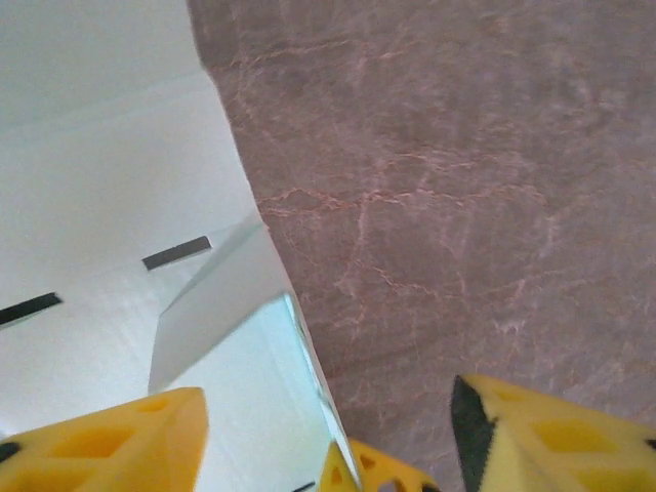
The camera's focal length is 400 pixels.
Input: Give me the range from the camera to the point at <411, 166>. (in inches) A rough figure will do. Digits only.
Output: 8
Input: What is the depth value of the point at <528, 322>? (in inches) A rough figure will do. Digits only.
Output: 11
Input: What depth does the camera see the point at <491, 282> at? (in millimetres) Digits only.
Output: 244
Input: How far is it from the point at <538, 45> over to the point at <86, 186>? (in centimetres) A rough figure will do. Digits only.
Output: 22
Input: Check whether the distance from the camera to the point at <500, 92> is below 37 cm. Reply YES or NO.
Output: YES
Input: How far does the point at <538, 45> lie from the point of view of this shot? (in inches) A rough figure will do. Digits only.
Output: 8
